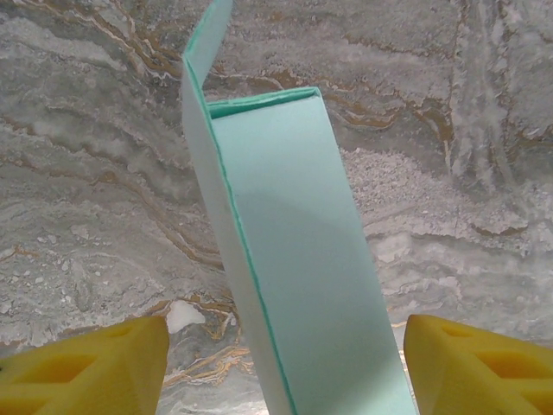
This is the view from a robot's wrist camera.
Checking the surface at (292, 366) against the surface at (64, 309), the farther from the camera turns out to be the surface at (64, 309).
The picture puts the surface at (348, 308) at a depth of 101mm.
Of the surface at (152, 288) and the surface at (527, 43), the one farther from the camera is the surface at (527, 43).
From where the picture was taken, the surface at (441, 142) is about 218mm away.
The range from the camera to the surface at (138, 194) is 197mm.
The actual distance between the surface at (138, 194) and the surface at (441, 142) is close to 191mm.
